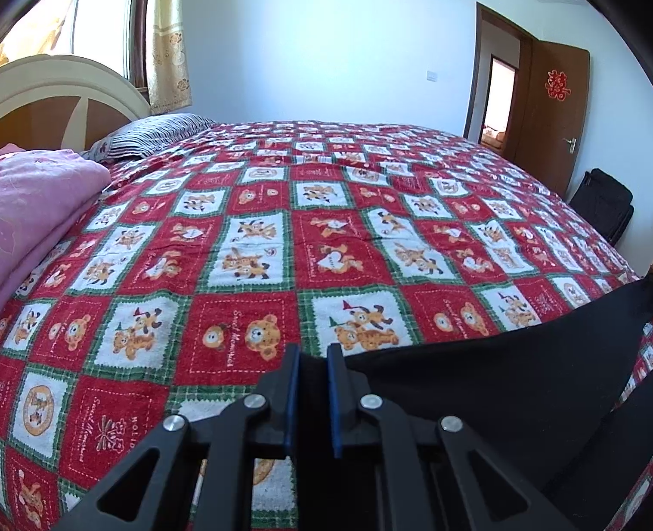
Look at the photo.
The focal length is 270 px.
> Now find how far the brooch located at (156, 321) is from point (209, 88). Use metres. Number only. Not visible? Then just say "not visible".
not visible
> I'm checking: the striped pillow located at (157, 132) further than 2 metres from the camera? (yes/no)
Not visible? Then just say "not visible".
No.
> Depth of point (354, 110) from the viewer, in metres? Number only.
1.882
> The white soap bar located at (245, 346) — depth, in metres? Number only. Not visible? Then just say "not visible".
not visible
